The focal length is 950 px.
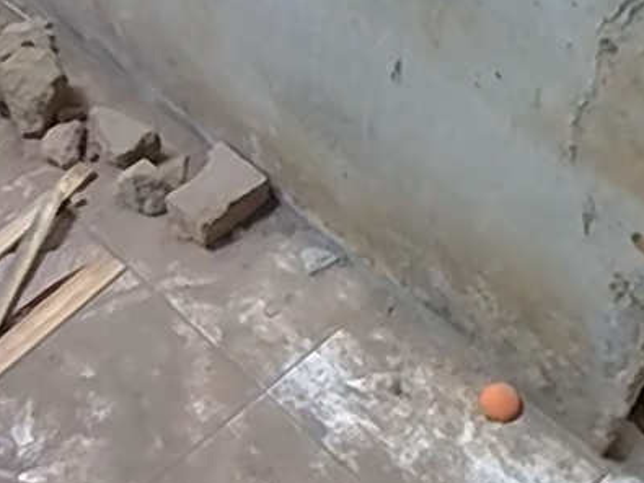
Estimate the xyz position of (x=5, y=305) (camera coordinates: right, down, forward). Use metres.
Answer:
(-0.334, 0.069, 1.011)

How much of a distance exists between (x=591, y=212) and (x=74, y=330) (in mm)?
553

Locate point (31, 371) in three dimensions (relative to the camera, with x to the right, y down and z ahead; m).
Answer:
(-0.297, 0.133, 0.977)

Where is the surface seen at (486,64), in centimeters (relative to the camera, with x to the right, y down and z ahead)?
(12.7, -13.6, 73.0)

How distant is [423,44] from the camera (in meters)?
0.767

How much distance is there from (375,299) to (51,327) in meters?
0.345

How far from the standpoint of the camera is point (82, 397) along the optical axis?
95.7 centimetres

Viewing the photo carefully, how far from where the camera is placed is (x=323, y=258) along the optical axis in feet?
3.472

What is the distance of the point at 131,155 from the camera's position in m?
1.113

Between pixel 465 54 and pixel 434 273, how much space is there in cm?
27.5

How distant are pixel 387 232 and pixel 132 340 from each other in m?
0.289

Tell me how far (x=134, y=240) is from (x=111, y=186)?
0.243ft

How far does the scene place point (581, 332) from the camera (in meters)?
0.825

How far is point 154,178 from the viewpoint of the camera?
1106mm

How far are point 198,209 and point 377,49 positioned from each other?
13.19 inches

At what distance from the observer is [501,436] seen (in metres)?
0.930

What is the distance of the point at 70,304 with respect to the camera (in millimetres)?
1020

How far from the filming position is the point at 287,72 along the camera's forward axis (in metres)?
0.952
